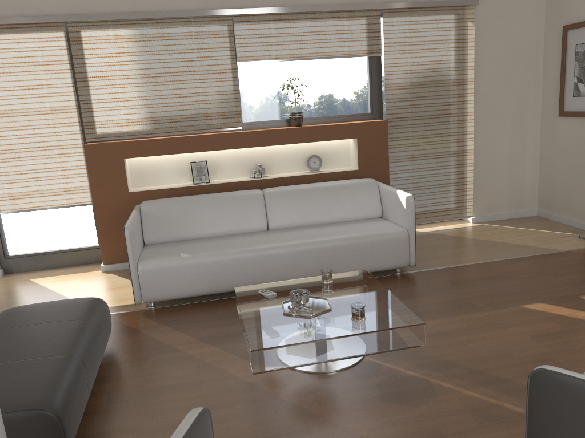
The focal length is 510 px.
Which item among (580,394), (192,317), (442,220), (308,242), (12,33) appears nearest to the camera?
(580,394)

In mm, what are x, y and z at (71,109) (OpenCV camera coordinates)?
(-1988, -983, 4550)

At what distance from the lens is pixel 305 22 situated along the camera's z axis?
15.7 feet

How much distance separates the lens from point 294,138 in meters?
4.92

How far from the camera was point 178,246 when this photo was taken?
4.10m

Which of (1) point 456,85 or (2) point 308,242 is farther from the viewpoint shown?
(1) point 456,85

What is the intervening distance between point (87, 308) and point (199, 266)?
94cm

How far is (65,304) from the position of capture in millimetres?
3071

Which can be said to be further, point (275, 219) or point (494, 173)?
point (494, 173)

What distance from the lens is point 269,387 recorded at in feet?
8.69

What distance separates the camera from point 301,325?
8.71 ft

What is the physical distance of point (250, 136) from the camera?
484 cm

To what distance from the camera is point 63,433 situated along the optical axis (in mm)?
2071

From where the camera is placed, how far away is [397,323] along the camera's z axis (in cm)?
260

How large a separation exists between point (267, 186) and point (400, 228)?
146 cm

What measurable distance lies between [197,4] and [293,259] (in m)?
2.52

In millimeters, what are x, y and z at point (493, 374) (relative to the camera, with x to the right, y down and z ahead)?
(1039, 805, 2621)

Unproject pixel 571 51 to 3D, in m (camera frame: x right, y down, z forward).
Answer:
(2.73, -1.65, 4.97)

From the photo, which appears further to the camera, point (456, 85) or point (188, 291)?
point (456, 85)

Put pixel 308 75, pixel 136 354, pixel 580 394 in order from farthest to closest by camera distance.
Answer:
pixel 308 75, pixel 136 354, pixel 580 394

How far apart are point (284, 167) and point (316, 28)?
1.38 meters

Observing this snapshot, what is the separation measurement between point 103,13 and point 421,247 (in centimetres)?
360

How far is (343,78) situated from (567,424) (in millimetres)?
4339
